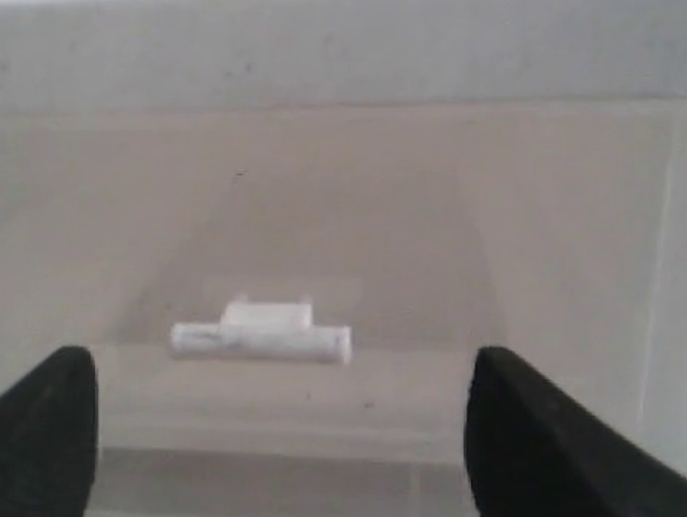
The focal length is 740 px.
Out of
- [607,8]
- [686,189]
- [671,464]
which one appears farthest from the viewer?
[671,464]

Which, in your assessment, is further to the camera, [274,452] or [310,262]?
[274,452]

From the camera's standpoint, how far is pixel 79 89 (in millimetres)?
109

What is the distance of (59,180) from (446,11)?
7.2 centimetres

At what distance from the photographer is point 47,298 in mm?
142

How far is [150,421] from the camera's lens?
154 mm

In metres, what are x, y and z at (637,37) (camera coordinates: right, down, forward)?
(0.039, -0.029, 0.099)

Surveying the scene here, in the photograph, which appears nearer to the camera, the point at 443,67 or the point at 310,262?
the point at 443,67

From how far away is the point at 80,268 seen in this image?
13.8 centimetres

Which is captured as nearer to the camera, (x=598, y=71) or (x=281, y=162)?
(x=598, y=71)

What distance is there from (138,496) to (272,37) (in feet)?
0.328

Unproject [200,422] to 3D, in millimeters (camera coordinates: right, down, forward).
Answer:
(-29, 33, 153)

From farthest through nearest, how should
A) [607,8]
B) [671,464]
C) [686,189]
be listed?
[671,464]
[686,189]
[607,8]

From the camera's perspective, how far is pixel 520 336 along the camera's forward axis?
13.6cm

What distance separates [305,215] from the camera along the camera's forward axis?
0.128 metres

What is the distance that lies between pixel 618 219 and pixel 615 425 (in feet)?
0.130

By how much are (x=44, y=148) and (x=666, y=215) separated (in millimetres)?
103

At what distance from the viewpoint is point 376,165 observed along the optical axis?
0.123 meters

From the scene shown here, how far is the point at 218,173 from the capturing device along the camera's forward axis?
126mm

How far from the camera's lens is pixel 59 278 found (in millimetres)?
140

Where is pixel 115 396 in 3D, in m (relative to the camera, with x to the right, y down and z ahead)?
(-0.047, 0.028, 0.154)

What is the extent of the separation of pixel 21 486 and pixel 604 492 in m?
0.064

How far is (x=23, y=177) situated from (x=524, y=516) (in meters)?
0.096
